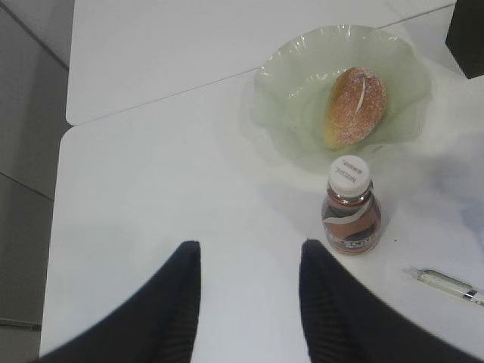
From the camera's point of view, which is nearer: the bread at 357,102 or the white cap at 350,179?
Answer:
the white cap
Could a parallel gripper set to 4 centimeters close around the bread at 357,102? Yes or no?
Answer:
no
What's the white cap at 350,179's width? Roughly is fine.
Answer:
3 centimeters
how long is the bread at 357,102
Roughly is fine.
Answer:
10 centimeters
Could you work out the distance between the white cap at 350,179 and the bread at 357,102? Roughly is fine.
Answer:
18 centimeters
